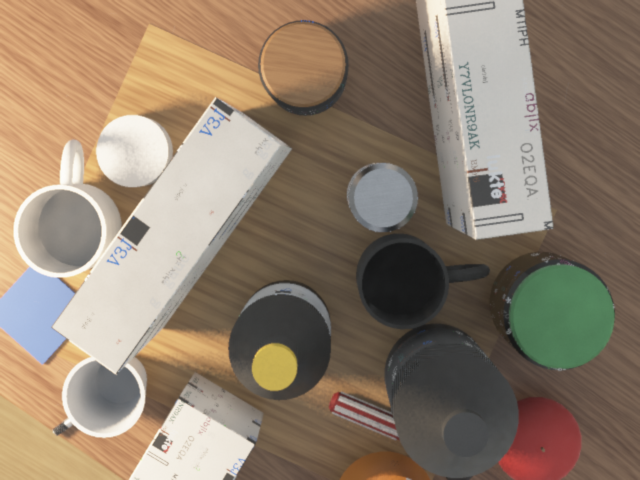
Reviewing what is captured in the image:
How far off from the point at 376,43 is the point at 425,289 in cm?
21.2

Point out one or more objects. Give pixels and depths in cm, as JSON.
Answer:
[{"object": "tile", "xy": [35, 312], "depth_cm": 140.5}]

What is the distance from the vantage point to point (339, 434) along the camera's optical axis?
1.412m

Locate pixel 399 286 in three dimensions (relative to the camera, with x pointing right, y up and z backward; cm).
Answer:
(6.7, -3.9, -140.2)

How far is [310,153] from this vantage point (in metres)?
1.401

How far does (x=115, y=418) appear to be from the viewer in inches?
53.36

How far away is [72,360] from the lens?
4.628 ft

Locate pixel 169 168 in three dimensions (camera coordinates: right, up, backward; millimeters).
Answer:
(-100, 47, -1098)

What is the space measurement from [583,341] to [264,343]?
27.0 centimetres

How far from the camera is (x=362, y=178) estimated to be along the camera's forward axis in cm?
126.8

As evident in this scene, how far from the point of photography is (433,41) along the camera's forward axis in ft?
4.124

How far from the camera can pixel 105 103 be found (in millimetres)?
1401

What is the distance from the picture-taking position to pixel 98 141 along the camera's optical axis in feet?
4.466

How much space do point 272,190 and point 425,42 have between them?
0.182 metres

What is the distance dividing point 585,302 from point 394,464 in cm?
21.2

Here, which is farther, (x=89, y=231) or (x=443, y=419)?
(x=89, y=231)

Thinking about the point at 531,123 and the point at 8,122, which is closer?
the point at 531,123
